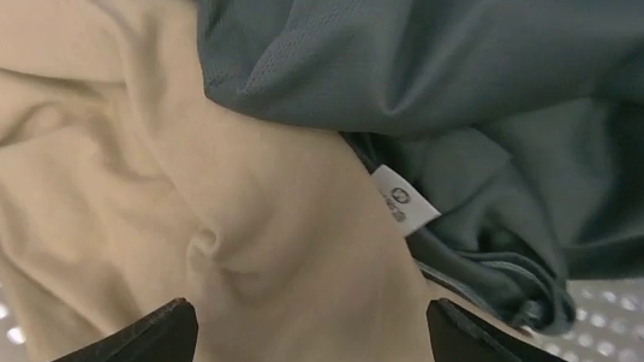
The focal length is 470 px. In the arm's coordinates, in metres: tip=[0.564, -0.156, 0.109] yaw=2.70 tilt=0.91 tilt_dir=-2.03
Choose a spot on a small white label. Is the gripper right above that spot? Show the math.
Small white label: pixel (413, 212)
Going straight down, the gripper lands at: (309, 306)
Gap right in the picture ≈ 0.033 m
Gap up in the picture ≈ 0.031 m
Picture right, in the arm's axes = (cos(yaw), sin(yaw)) = (cos(2.70), sin(2.70)) = (-0.904, 0.427)
Picture up, in the arm's axes = (-sin(yaw), cos(yaw)) = (-0.427, -0.904)
Move = gap right × picture right + gap up × picture up = 0.033 × (-0.904, 0.427) + 0.031 × (-0.427, -0.904) = (-0.043, -0.014) m
Target = tip + move = (0.564, -0.156) + (-0.043, -0.014) = (0.521, -0.170) m
Distance to move = √((-0.043)² + (-0.014)²) = 0.045 m
Lined up (within 0.02 m)? 0.045 ≥ 0.02, so no
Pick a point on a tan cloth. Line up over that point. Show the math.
Tan cloth: pixel (135, 196)
Going straight down, the gripper lands at: (309, 306)
Gap right in the picture ≈ -0.059 m
Gap up in the picture ≈ 0.036 m
Picture right, in the arm's axes = (cos(yaw), sin(yaw)) = (cos(2.70), sin(2.70)) = (-0.904, 0.427)
Picture up, in the arm's axes = (-sin(yaw), cos(yaw)) = (-0.427, -0.904)
Move = gap right × picture right + gap up × picture up = -0.059 × (-0.904, 0.427) + 0.036 × (-0.427, -0.904) = (0.038, -0.058) m
Target = tip + move = (0.564, -0.156) + (0.038, -0.058) = (0.602, -0.214) m
Distance to move = √(0.038² + (-0.058)²) = 0.069 m
Lined up before moving (within 0.02 m)? 0.069 ≥ 0.02, so no
